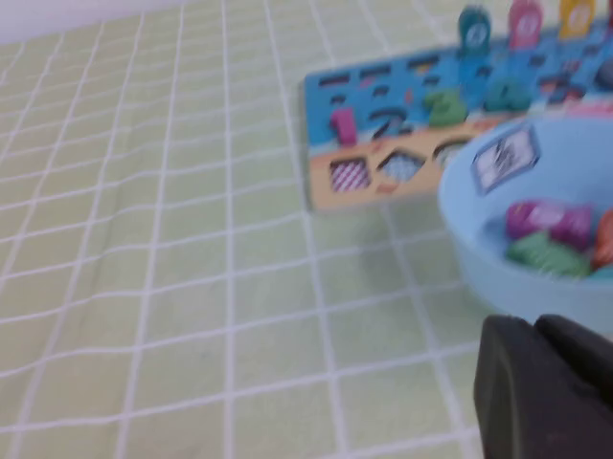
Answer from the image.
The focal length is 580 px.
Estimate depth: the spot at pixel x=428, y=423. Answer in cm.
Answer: Approximately 24.6 cm
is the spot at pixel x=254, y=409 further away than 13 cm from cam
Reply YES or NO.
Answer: YES
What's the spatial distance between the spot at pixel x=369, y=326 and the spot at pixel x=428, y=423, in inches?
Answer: Approximately 2.4 in
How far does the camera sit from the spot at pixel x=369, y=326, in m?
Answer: Approximately 0.293 m
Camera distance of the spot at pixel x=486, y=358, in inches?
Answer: Approximately 4.0 in
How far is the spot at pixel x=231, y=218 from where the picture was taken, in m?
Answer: Approximately 0.372 m
